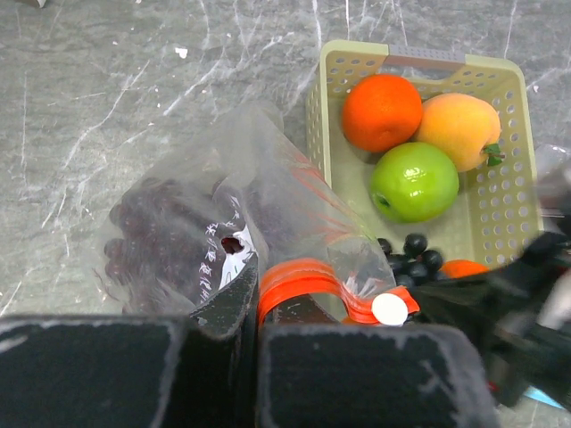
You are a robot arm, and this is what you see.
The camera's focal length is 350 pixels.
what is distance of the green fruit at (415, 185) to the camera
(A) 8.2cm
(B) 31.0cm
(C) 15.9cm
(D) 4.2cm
(B) 31.0cm

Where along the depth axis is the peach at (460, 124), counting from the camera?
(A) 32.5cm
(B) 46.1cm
(A) 32.5cm

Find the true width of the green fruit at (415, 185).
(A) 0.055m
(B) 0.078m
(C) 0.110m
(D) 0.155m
(B) 0.078m

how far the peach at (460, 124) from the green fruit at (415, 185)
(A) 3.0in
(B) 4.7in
(A) 3.0in

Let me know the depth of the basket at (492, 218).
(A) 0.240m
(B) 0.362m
(B) 0.362m

